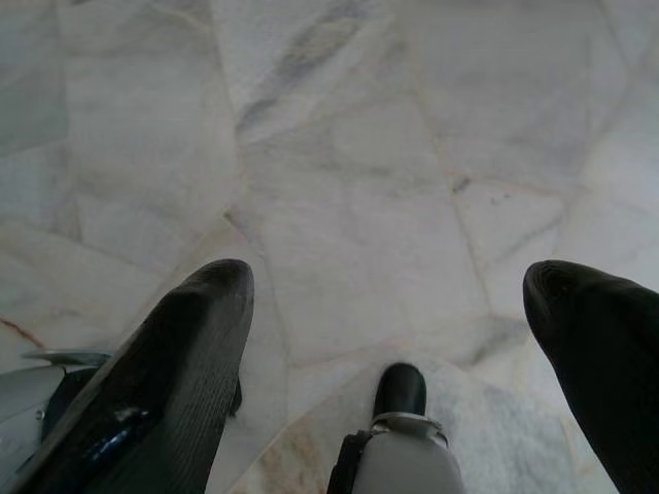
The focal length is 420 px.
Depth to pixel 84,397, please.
around 6.1 cm

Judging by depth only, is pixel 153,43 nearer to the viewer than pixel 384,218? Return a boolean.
false

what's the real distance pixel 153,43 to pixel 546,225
around 81.5 cm

